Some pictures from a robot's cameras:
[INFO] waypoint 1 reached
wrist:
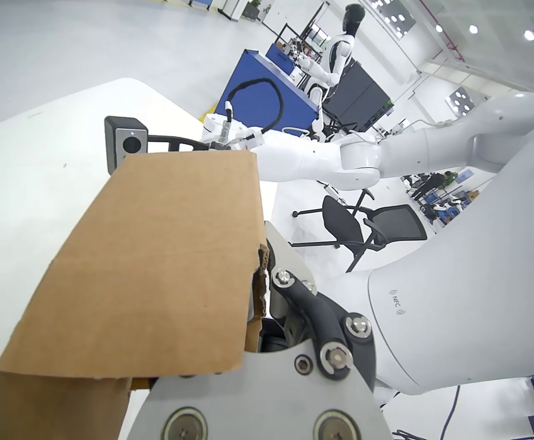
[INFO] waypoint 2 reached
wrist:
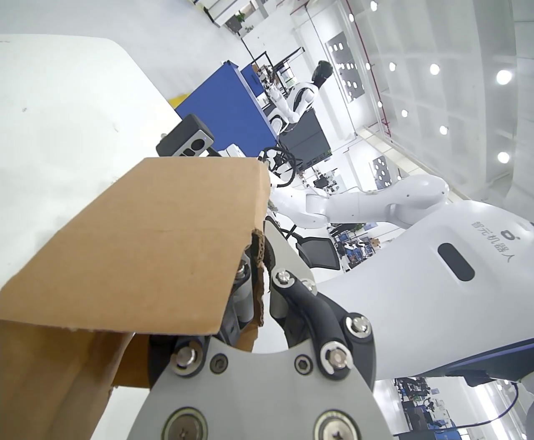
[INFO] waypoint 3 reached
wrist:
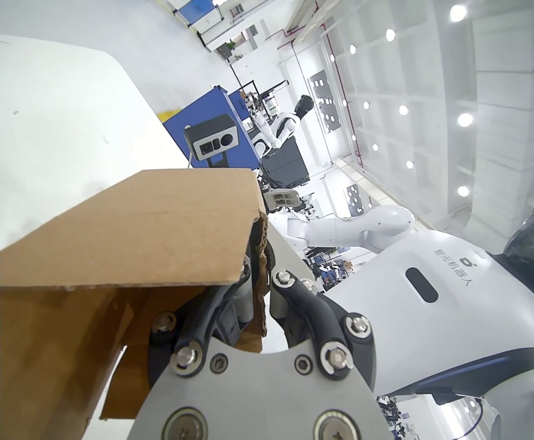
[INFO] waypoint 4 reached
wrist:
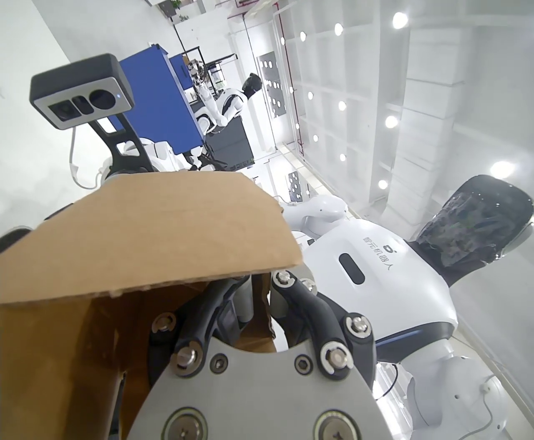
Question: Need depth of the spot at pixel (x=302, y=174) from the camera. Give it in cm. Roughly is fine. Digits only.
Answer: 670

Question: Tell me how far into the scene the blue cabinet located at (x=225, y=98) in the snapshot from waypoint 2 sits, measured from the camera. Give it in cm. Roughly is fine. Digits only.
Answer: 134

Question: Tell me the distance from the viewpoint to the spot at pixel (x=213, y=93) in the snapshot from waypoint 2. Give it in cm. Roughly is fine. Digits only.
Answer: 133

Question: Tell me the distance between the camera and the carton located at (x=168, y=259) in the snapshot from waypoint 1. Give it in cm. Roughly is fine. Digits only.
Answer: 7

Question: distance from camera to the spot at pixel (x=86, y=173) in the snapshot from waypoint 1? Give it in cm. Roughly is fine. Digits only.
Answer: 37

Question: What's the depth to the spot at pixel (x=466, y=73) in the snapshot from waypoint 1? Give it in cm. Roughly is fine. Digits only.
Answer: 406

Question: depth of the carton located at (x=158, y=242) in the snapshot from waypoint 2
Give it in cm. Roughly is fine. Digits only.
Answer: 8

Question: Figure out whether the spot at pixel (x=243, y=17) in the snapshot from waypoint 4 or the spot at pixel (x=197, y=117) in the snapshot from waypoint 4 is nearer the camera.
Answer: spot at pixel (x=197, y=117) in the snapshot from waypoint 4

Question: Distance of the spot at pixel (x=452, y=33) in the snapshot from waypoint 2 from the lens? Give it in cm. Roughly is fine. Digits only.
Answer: 278

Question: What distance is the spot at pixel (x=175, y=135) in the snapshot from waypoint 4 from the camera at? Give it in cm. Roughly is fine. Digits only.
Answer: 137

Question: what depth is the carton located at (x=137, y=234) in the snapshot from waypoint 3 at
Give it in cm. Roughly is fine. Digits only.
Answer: 8

